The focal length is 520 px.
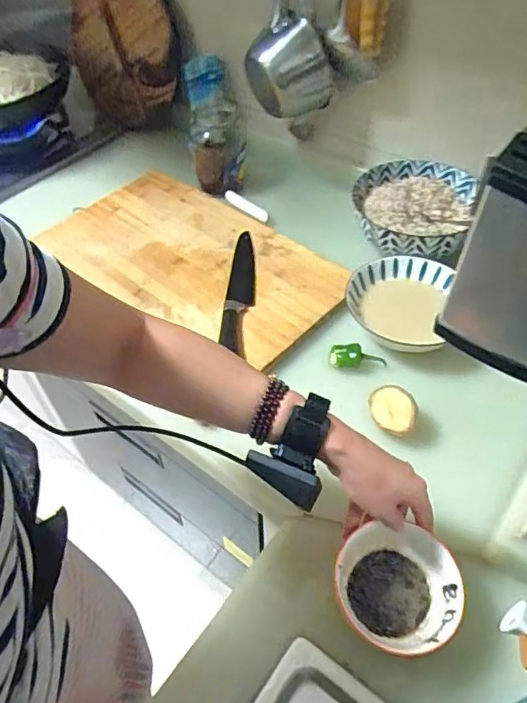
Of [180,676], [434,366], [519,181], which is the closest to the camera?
[519,181]

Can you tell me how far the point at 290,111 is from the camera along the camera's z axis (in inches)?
36.33

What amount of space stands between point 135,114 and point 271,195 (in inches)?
14.21

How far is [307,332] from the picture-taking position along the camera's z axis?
0.74 meters

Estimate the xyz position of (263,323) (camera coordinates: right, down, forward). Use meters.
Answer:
(-0.001, -0.040, 0.751)

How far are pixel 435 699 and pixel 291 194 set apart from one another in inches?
33.85

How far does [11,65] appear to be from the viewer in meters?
1.04

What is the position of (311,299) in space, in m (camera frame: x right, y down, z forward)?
(0.071, -0.078, 0.779)

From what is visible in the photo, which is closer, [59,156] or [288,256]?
[288,256]

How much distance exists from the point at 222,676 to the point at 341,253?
29.49 inches

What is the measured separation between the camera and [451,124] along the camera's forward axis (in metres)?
0.95

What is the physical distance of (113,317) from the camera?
43.0 cm

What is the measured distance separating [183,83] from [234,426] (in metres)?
0.83

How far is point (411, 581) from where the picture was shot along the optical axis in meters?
0.51

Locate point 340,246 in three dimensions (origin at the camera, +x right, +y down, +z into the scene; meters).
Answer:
(0.150, -0.205, 1.018)

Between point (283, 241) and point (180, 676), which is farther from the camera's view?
point (283, 241)

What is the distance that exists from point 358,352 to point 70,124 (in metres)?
0.87

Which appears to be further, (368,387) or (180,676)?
(368,387)

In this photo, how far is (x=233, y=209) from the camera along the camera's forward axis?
942 millimetres

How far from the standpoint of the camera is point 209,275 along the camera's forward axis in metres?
0.82

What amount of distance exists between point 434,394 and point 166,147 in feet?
2.67

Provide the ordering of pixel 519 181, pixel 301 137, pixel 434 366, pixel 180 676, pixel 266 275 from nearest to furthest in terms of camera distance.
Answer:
pixel 519 181, pixel 180 676, pixel 434 366, pixel 266 275, pixel 301 137

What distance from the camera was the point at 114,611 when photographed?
0.78 m
